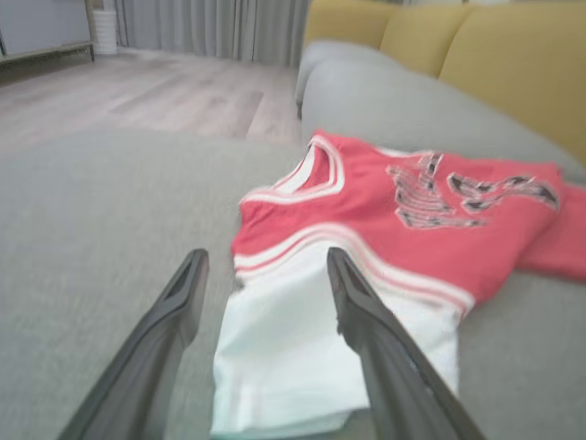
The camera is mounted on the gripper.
**Question:** Please report the distance between the lens and the spot at (282,324).
**Answer:** approximately 5.7 in

**Question:** Tell me how far into the scene the spot at (574,383) sits, measured from the camera.
**Answer:** approximately 6.6 in

**Question:** What's the z-distance of the spot at (13,29) from the camera?
**Answer:** approximately 59.6 in

**Question:** need distance the spot at (282,324) to the spot at (517,48)
**Answer:** approximately 50.2 in

